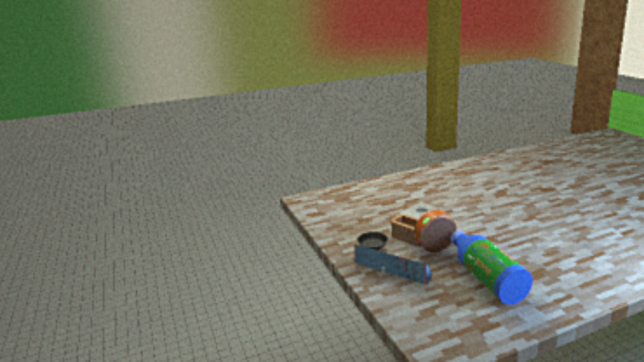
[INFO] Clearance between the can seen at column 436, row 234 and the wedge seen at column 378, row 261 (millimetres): 63
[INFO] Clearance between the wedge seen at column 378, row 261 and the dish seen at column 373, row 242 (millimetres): 19
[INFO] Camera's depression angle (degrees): 23
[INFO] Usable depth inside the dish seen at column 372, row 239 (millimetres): 12
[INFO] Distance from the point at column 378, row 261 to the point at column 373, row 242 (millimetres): 101
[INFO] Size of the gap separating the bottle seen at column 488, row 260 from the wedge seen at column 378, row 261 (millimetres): 61
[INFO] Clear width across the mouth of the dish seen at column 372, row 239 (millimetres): 63
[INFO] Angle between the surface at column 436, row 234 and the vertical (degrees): 0
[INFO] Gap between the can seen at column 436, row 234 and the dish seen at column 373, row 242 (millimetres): 59
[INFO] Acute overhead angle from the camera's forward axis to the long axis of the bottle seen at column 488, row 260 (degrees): 16
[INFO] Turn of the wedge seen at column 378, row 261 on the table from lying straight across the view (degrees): 36
